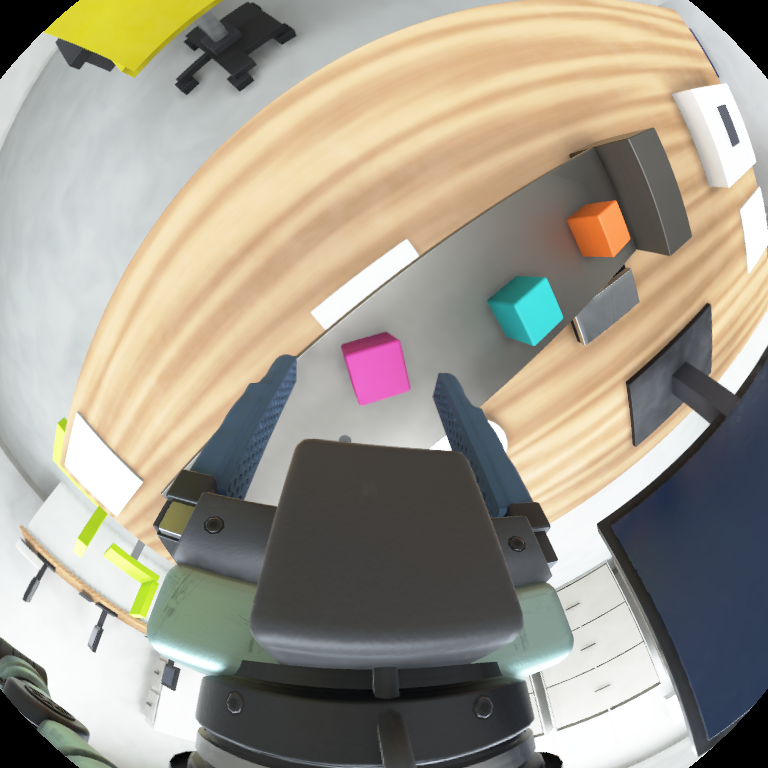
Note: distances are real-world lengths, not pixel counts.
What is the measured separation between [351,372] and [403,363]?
0.03 meters

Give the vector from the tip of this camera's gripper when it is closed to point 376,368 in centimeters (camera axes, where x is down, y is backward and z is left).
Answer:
(-0.5, -0.6, -0.5)

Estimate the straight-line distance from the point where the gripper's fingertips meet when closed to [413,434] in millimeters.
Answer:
87

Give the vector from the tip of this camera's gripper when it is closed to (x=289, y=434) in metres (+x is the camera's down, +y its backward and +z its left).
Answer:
(0.042, -0.043, 0.061)

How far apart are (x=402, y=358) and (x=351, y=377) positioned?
32 millimetres

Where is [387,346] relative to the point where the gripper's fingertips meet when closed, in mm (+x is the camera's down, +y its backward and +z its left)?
(-18, -3, -12)

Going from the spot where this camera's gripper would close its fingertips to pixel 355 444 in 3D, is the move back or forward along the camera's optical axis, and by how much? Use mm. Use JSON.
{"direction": "back", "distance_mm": 118}

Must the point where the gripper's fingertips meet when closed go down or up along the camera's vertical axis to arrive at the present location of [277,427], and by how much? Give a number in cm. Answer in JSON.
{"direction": "down", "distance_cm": 3.6}

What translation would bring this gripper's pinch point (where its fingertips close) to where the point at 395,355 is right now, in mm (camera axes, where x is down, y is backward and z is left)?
(-13, -6, -17)

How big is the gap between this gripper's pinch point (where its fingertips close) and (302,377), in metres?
0.06

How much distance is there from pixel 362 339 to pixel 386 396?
43 millimetres

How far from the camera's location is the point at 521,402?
0.38 m

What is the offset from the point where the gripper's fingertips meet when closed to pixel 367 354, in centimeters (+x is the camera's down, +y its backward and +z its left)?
(-1.3, -0.2, 0.0)

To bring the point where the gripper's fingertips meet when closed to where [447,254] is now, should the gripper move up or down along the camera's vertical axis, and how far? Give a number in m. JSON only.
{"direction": "up", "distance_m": 0.088}

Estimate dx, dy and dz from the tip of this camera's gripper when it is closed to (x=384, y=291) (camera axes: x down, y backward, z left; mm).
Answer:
(-59, -25, -10)

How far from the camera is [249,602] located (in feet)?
0.12

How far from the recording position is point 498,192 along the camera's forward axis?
0.26m

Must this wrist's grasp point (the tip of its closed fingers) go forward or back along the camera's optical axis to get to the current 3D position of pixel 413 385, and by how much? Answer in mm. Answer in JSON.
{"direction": "forward", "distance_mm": 53}

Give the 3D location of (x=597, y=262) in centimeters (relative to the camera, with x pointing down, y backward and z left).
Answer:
(-12.1, -22.4, -21.3)

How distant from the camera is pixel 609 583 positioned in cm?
212.2
